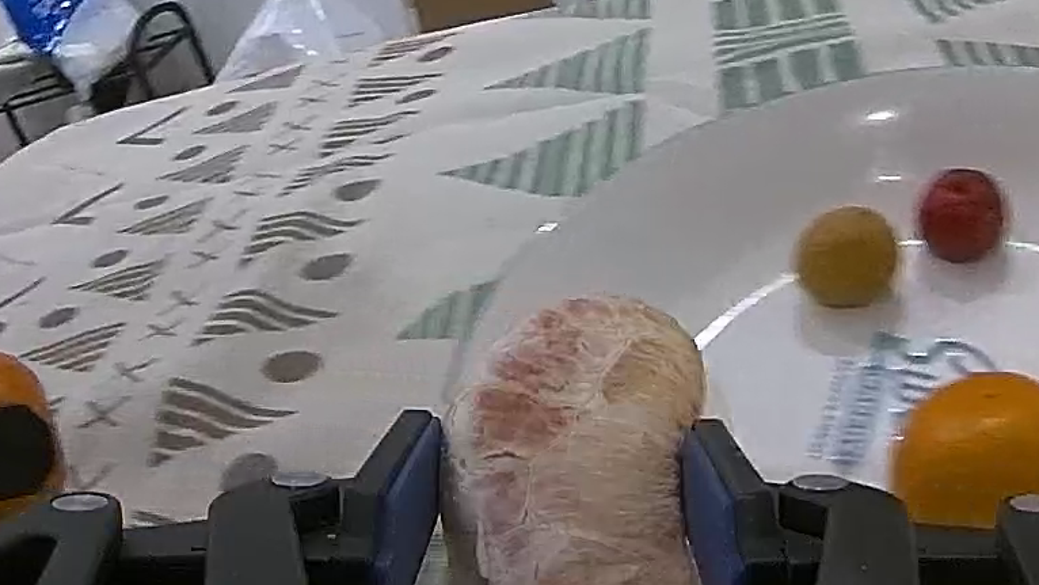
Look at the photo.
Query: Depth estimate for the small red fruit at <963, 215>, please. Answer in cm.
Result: 24.9 cm
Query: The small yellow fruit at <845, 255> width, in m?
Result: 0.028 m
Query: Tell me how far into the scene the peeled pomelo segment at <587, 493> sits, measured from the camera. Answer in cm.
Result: 11.6 cm
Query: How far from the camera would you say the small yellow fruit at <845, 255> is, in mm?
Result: 250 mm
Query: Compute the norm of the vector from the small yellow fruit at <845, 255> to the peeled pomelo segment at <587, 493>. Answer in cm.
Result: 15.1 cm
